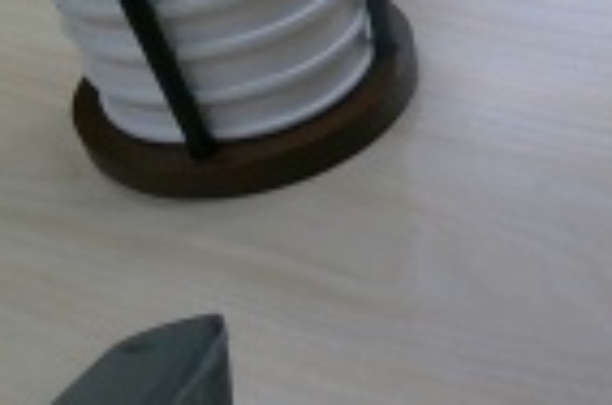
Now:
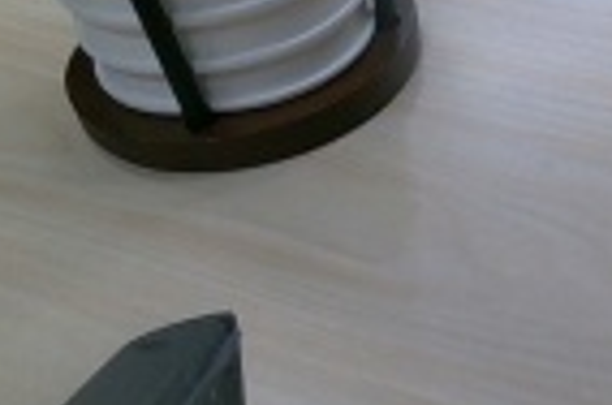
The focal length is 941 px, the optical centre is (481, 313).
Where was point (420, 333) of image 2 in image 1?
[419, 353]
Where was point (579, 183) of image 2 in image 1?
[574, 204]
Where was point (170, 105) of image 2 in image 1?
[174, 134]
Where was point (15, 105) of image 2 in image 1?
[24, 134]
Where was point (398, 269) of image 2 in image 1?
[398, 290]
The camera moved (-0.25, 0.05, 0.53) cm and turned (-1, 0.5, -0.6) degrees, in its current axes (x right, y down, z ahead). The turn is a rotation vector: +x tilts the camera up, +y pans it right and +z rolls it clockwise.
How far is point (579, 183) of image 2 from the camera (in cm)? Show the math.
In image 1: (574, 204)
Lens distortion: small
Corrected for the turn = (574, 204) rotated by (1, -0.5, 0.6) degrees = (567, 188)
Disparity in x = 567 - 579 = -12 px
Pixels from centre = 567 - 481 = 86 px
Depth = (focal length × move right - pixels from centre × move ahead) / disparity = (941 × (-0.25) - 86 × 0.53) / (-12) = (-235.25 - 45.58) / (-12) = -280.83 / (-12) = 23.4 cm
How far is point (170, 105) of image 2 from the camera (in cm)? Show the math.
In image 1: (174, 134)
Lens distortion: small
Corrected for the turn = (174, 134) rotated by (1, -0.5, 0.6) degrees = (166, 113)
Disparity in y = 113 - 105 = 8 px, too small to triangulate
Depth by eye ≈ 25.2 cm
